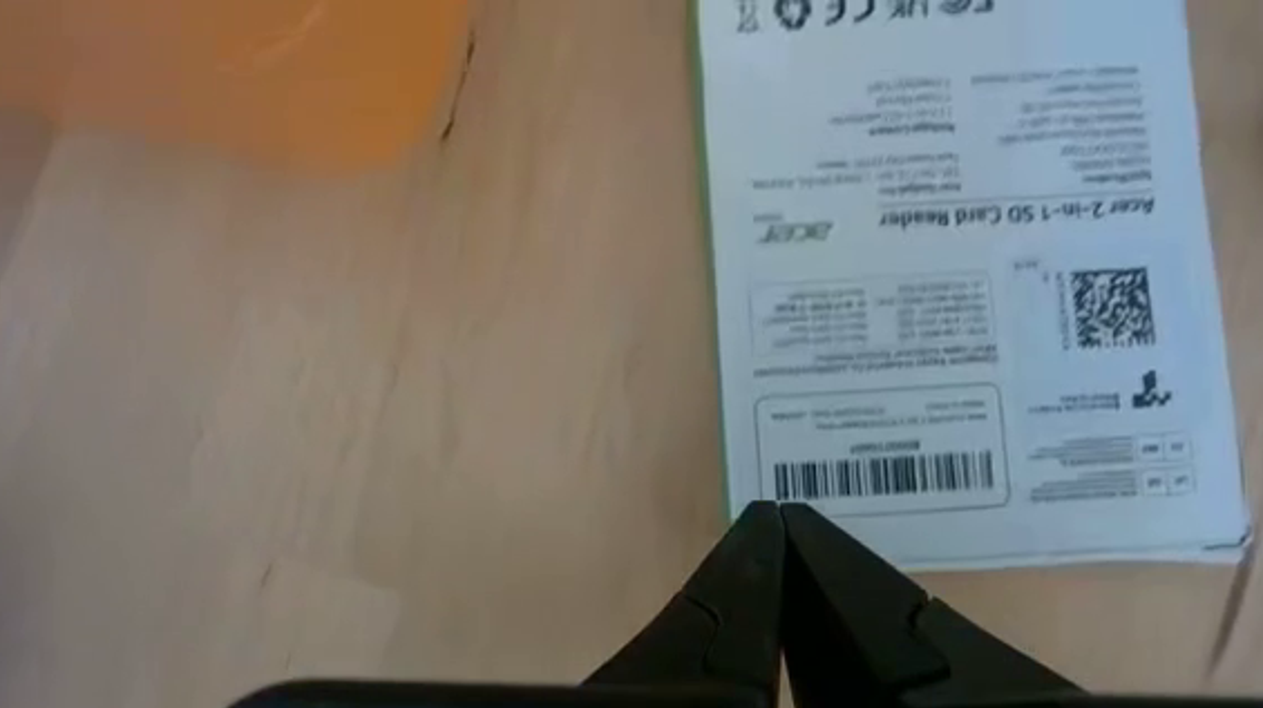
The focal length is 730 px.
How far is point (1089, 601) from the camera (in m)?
0.13
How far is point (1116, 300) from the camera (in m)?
0.13
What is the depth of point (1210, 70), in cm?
13.8
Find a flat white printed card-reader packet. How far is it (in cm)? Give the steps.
Location: (948, 266)
Edges: (715, 295), (1213, 267)
Size in pixels = √((1213 - 715)² + (295 - 267)²) = 499 px
Real size ≈ 9.1 cm
Depth = focal length · real size / size in pixels = 730 · 9.1 / 499 = 13.3 cm
